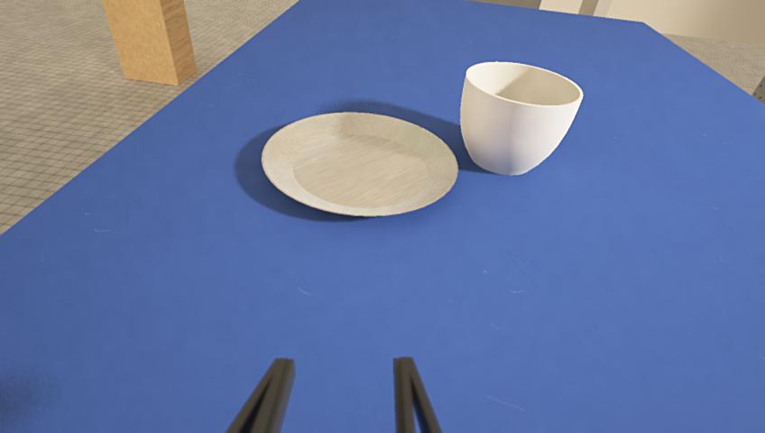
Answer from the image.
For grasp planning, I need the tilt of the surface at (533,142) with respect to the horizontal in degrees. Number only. 82
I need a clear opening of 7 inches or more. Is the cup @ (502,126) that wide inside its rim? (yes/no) No
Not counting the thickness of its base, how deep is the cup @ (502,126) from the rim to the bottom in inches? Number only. 2
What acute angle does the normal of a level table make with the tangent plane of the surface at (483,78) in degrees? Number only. 2
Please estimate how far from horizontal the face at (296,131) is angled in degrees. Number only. 28
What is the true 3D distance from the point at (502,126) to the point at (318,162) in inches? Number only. 5
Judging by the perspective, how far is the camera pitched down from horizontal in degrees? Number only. 39
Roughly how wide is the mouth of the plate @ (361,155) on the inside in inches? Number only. 5
